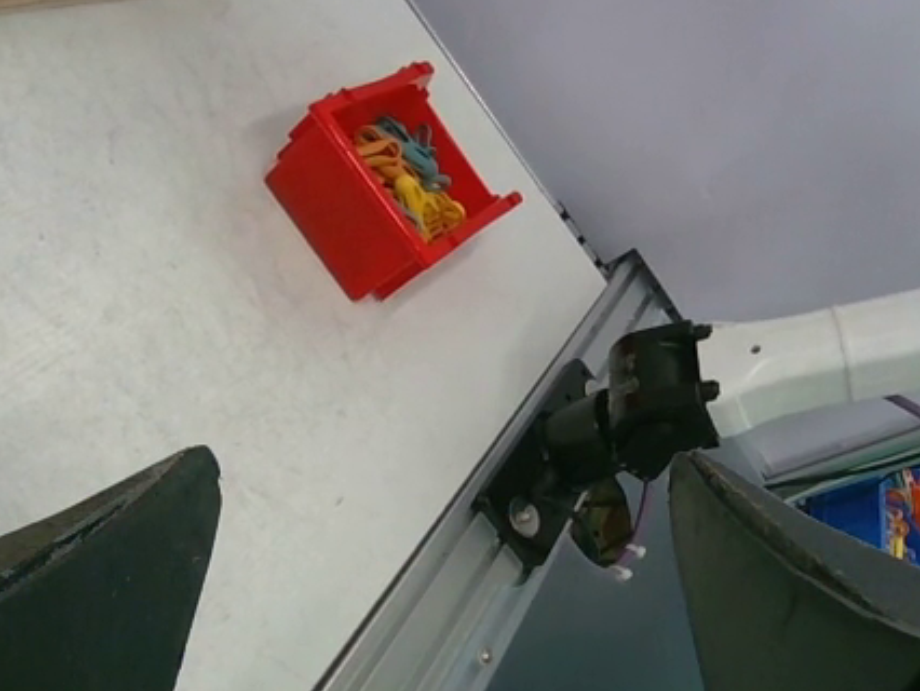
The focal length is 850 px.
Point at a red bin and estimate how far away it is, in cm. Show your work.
Location: (366, 240)
Endpoints: (329, 95), (440, 257)
Apparent size = √((440 − 329)² + (257 − 95)²) = 196 px
True size ≈ 11.7 cm
Depth = focal length × true size / apparent size = 850 × 11.7 / 196 = 50.7 cm
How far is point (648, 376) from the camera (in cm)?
54.3
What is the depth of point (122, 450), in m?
0.416
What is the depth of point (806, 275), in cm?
80.7
